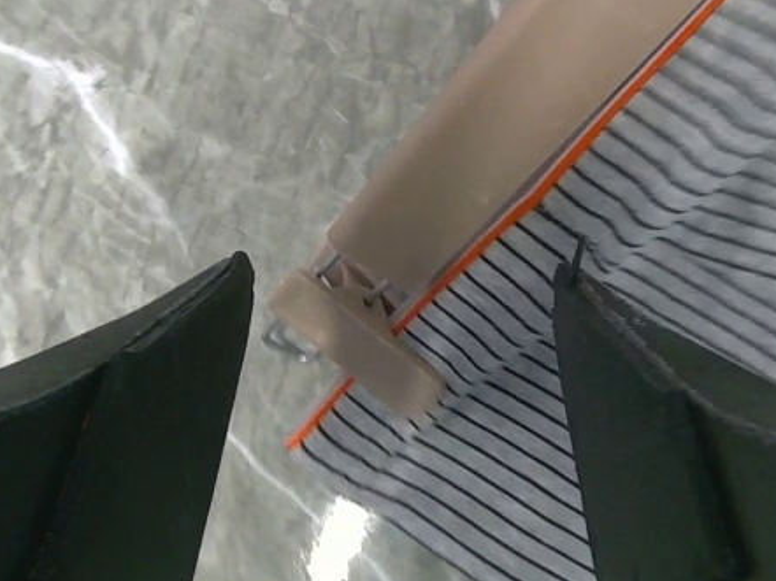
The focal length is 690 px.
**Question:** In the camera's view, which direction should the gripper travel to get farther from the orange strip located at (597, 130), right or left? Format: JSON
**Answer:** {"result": "left"}

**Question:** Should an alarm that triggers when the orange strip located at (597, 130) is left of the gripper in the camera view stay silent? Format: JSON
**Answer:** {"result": "yes"}

